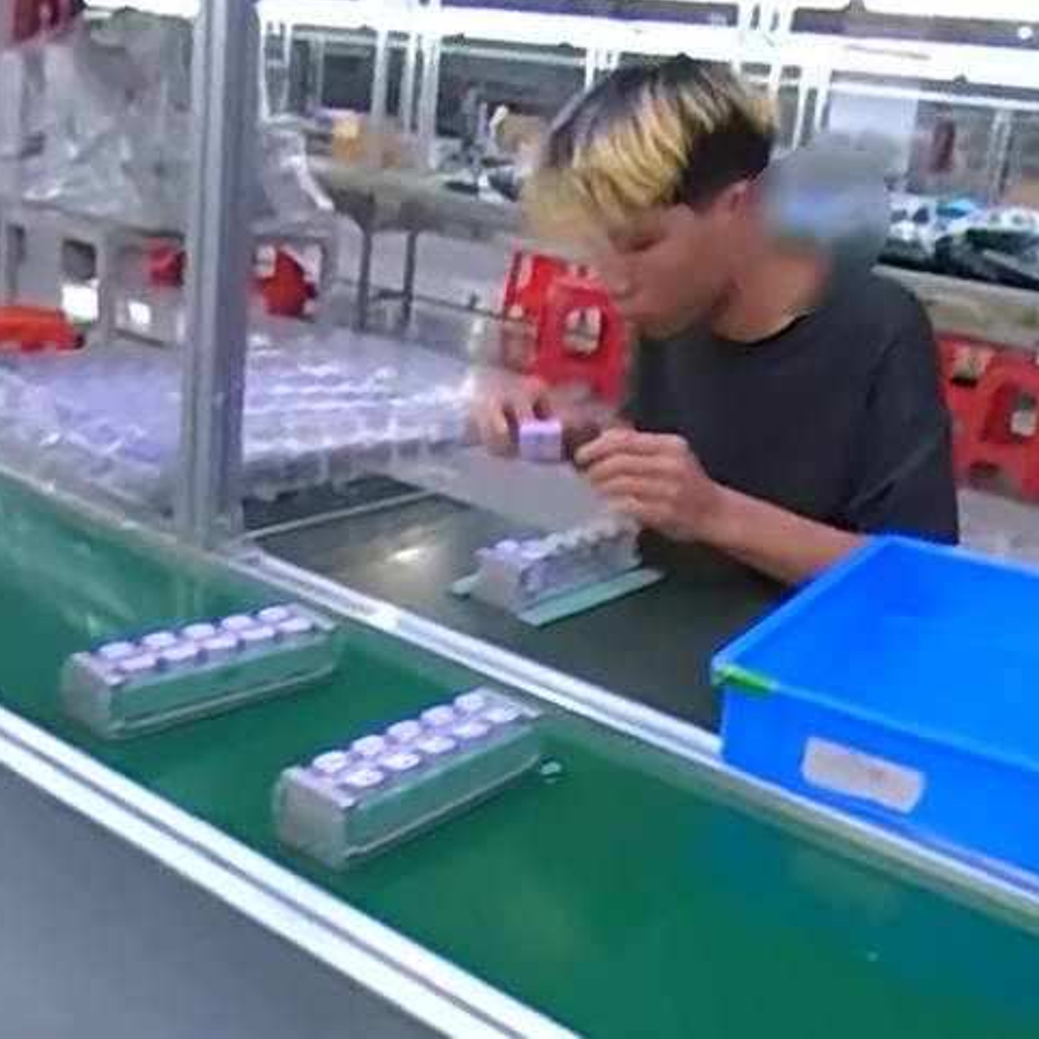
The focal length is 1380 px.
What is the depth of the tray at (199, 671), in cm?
98.4
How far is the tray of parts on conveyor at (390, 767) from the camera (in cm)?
87.2
